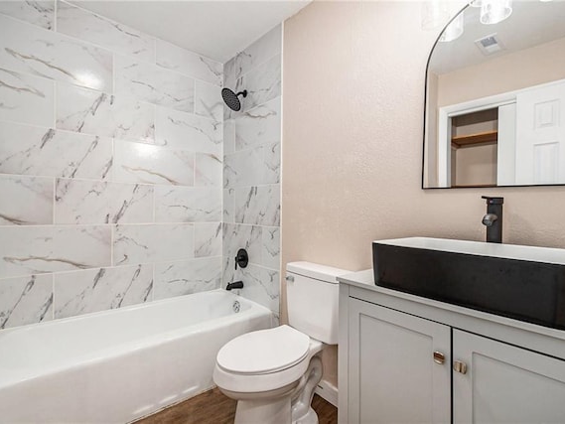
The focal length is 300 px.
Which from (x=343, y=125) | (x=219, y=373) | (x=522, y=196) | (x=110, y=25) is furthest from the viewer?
(x=110, y=25)

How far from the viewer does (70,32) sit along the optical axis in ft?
6.44

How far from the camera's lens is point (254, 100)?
2385 millimetres

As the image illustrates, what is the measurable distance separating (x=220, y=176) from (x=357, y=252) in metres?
1.51

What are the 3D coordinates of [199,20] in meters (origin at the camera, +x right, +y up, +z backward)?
(-0.58, 1.33, -2.09)

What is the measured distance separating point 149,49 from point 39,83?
0.79m

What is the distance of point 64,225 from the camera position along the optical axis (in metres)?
1.96

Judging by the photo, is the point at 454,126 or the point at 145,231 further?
the point at 145,231

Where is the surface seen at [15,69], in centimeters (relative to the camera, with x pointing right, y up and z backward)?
(-158, 85, -179)

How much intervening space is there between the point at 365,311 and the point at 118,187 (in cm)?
188

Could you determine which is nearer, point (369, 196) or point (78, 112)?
point (369, 196)

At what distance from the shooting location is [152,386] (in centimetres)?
165

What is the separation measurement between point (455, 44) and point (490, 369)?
126cm

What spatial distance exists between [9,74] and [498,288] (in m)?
2.60

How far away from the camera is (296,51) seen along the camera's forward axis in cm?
204

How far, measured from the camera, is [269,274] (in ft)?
7.36

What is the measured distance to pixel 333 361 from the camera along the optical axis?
5.85ft

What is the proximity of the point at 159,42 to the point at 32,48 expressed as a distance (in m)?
0.82

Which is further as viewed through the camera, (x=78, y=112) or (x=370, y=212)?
(x=78, y=112)

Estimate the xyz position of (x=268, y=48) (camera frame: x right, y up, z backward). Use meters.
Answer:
(-0.10, 1.22, -2.25)

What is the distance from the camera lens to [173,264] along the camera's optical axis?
2.42 meters

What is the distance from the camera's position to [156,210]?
7.62 feet

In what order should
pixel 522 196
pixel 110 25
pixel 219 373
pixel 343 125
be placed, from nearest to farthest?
pixel 522 196
pixel 219 373
pixel 343 125
pixel 110 25
